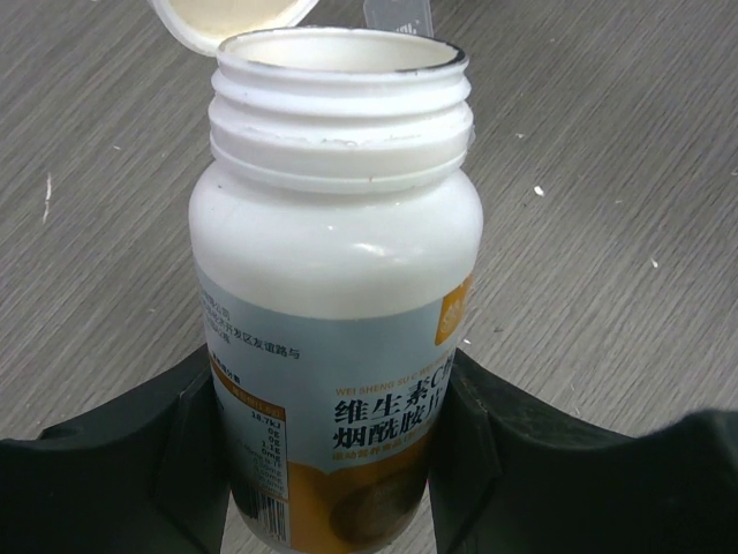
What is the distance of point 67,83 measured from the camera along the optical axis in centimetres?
24.9

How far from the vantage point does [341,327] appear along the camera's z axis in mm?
70

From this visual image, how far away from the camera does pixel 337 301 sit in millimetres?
68

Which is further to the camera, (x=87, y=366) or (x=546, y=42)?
(x=546, y=42)

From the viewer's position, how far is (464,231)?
0.074 metres

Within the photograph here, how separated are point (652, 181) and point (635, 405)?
106 mm

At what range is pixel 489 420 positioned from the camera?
81mm

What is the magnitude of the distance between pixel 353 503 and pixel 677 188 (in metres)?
0.229

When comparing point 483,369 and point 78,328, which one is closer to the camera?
point 483,369

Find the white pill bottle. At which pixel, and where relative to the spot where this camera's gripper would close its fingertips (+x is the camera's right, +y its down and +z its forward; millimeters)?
(339, 266), offset (9, -20, -82)

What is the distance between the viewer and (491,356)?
22.8cm

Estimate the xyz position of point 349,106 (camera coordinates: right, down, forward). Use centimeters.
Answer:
(-0.2, -2.1, 6.1)

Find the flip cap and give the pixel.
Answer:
[230,17]

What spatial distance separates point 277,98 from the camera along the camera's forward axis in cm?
6.2

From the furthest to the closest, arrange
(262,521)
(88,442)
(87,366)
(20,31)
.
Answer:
(20,31), (87,366), (262,521), (88,442)

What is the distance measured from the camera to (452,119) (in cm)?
6.9

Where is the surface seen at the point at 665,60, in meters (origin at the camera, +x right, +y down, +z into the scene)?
(0.149, -0.109, 0.259)

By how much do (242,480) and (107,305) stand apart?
16.3 centimetres

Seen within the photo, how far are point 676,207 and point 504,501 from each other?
22.2 cm
